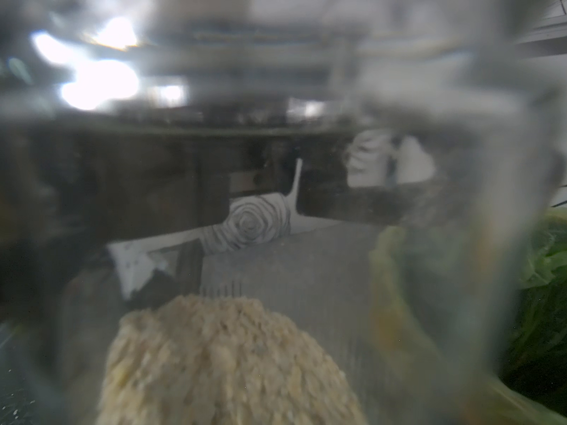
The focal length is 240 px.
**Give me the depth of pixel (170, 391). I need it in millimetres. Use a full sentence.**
Seen from the camera, pixel (170, 391) lies at a depth of 69 mm.

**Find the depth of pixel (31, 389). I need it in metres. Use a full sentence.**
In this image, the depth of pixel (31, 389) is roughly 0.391 m.

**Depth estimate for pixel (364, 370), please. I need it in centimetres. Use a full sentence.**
Pixel (364, 370) sits 16.8 cm from the camera.

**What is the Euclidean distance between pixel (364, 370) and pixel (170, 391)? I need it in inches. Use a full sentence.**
Going straight from pixel (364, 370) to pixel (170, 391) covers 5.6 in.

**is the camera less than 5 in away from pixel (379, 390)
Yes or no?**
no

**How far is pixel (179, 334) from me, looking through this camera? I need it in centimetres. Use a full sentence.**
Pixel (179, 334) has a depth from the camera of 6.7 cm.

